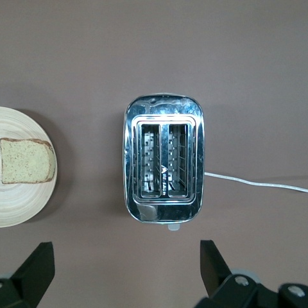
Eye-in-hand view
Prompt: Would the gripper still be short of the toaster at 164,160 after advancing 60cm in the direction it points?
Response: no

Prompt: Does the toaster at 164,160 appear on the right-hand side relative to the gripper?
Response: yes

